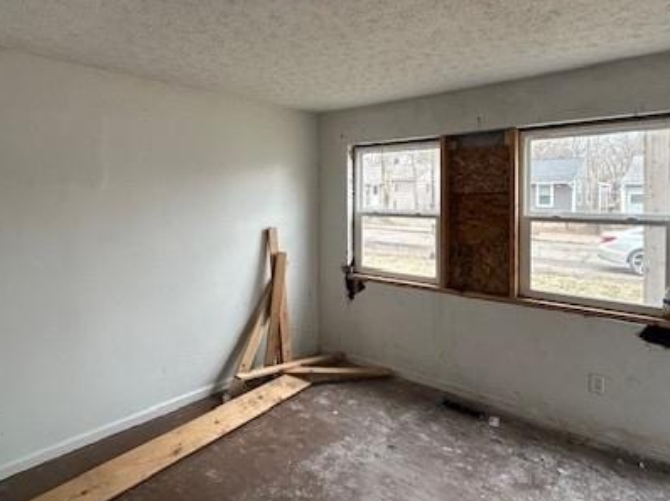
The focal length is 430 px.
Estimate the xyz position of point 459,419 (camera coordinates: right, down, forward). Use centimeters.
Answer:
(84, 114, 322)

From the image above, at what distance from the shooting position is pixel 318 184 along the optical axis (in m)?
4.25

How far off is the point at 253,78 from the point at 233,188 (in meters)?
0.97

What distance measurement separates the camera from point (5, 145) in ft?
7.12

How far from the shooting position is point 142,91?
8.90 ft

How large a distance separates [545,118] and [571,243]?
0.86m

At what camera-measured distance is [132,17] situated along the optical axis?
1.77 meters

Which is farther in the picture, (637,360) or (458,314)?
(458,314)

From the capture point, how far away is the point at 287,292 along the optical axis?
13.2 feet

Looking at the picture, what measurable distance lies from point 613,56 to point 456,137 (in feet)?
3.62

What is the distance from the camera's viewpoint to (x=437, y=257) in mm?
3632

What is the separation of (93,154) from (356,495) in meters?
2.48

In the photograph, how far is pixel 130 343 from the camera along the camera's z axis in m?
2.90

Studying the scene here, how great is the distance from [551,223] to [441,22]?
5.75 feet

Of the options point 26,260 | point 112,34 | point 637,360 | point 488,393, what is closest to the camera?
point 112,34

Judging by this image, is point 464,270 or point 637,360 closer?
point 637,360

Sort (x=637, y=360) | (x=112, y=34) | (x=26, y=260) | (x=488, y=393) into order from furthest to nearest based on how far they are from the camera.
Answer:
1. (x=488, y=393)
2. (x=637, y=360)
3. (x=26, y=260)
4. (x=112, y=34)

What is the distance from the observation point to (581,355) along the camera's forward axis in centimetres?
301

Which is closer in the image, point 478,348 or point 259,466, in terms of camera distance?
point 259,466

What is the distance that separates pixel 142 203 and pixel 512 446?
2.86 m

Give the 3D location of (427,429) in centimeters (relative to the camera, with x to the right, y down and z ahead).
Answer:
(59, 116, 307)

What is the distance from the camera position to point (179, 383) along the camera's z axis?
10.6 feet

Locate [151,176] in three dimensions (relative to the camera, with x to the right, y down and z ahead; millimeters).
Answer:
(-1298, -530, 2855)
